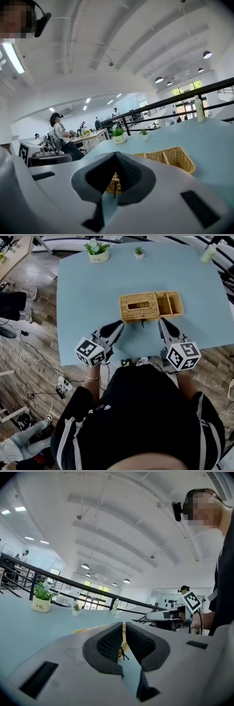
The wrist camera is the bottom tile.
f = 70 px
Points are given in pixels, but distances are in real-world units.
Distance, pixel (x=171, y=534) to pixel (x=106, y=535)? Use a full sentence.

The actual distance between pixel (x=171, y=534) and pixel (x=106, y=535) is close to 9.9 ft.

Which is nearest the camera out of pixel (x=174, y=569) and pixel (x=125, y=564)? Use a full sentence.

For pixel (x=174, y=569) versus pixel (x=125, y=564), closer to the camera is pixel (x=174, y=569).

Need depth of pixel (x=171, y=534) from the camera. Use a full sentence.

Relative to the camera, pixel (x=171, y=534) sits at a depth of 5.7 ft.

Which is closer to where the photo was taken from, pixel (x=106, y=535) or pixel (x=136, y=535)? Use a full sentence.

Of pixel (x=106, y=535) and pixel (x=136, y=535), the lower depth value goes to pixel (x=136, y=535).

